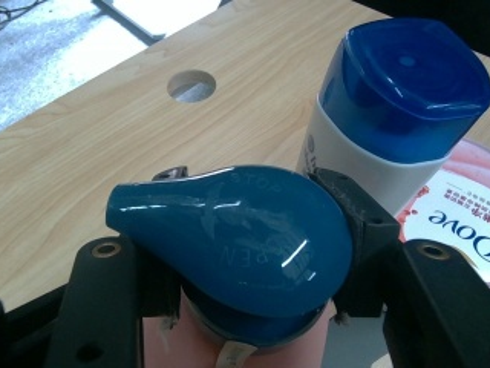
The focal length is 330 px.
- Does the blue flip-top cap have a width larger than 0.018 m? (Y/N)
= Y
- What is the depth value of the blue flip-top cap, in metres? Number only.
= 0.084
